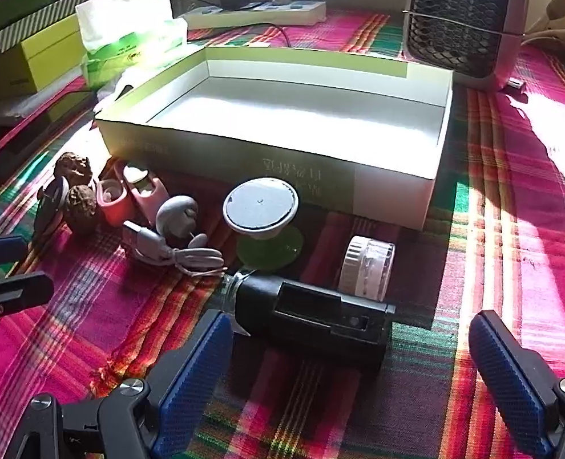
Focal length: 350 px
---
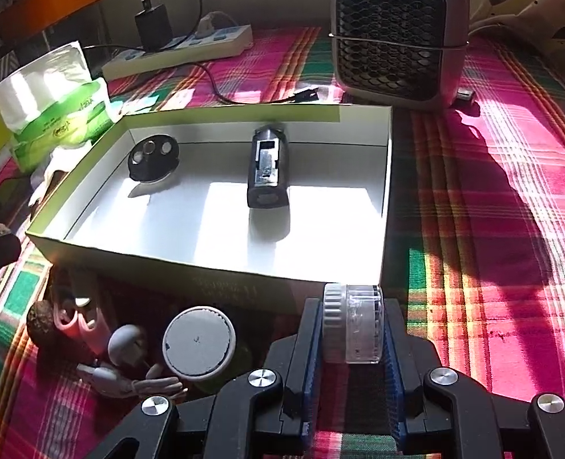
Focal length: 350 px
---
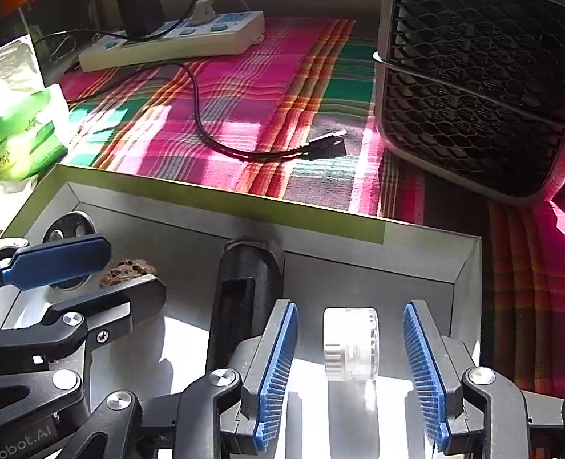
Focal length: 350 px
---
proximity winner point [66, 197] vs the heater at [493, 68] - the heater at [493, 68]
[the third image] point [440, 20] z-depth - 0.120 m
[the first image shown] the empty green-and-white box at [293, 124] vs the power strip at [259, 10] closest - the empty green-and-white box
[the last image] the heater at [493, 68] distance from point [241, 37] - 0.274 m
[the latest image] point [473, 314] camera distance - 0.105 m
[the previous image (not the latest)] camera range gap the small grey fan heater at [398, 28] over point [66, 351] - 0.046 m
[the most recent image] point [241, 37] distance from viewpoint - 0.321 m
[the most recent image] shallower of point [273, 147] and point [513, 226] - point [513, 226]
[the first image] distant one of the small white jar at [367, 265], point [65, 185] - point [65, 185]
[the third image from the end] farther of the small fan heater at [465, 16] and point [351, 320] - the small fan heater at [465, 16]
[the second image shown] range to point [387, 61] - 0.252 m
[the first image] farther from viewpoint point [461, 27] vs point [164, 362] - point [461, 27]
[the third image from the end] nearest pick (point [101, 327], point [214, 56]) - point [101, 327]
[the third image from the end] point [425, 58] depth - 0.288 m
